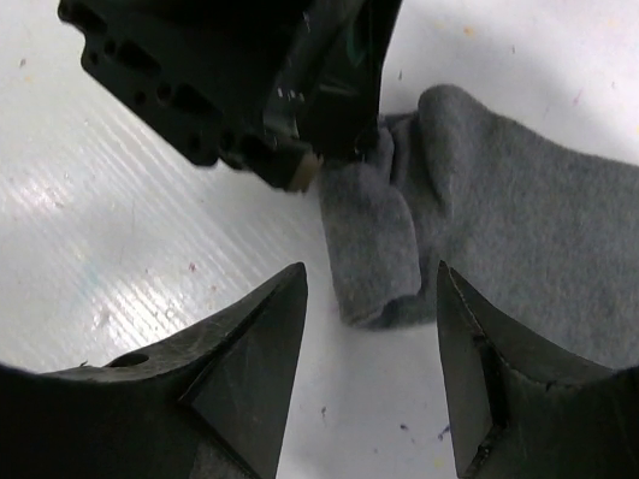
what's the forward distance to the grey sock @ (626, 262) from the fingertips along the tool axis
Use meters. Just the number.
0.031
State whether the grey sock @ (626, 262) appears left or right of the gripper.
right
